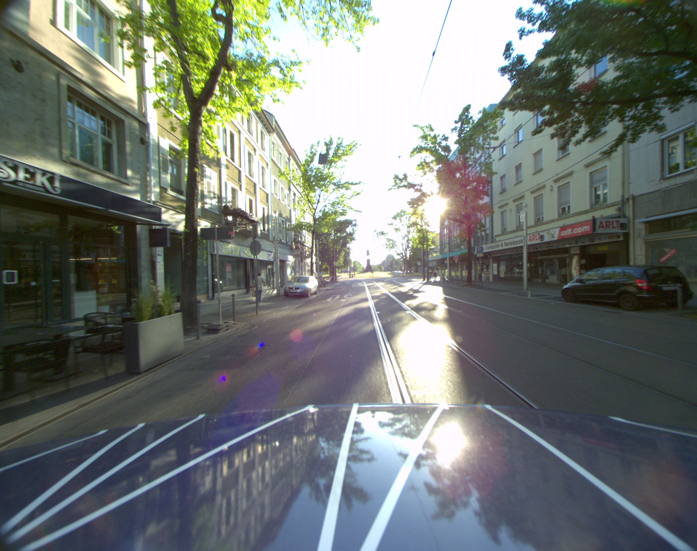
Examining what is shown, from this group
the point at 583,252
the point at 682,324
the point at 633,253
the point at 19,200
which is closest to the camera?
the point at 19,200

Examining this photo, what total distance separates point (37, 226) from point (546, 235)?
999 inches

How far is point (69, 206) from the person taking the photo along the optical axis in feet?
22.9

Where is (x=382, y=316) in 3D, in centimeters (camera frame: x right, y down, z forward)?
(132, 158, 987)

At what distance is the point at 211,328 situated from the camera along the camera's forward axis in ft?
27.1

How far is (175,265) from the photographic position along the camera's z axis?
46.3ft

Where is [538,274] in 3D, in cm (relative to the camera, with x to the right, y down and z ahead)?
(1605, -11, 2114)

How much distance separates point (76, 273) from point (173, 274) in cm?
580

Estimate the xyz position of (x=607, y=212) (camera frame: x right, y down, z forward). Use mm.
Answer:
(15085, -3672, 14451)

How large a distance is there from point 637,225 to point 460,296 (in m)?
9.34

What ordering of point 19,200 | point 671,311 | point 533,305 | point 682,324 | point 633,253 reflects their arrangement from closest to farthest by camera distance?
point 19,200, point 682,324, point 671,311, point 533,305, point 633,253

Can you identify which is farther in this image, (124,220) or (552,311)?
(552,311)

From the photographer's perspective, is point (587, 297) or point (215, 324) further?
point (587, 297)

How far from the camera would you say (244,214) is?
17135mm

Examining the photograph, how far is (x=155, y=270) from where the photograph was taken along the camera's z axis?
10879mm

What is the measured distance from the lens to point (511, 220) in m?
24.0

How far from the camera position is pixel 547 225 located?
1925 centimetres

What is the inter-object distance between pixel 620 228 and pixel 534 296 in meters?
5.41

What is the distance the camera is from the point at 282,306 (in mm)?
14140

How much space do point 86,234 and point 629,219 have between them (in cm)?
2549

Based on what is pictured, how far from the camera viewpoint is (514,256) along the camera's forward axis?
1043 inches

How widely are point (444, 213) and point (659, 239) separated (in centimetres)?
1324

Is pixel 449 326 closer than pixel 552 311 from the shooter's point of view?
Yes
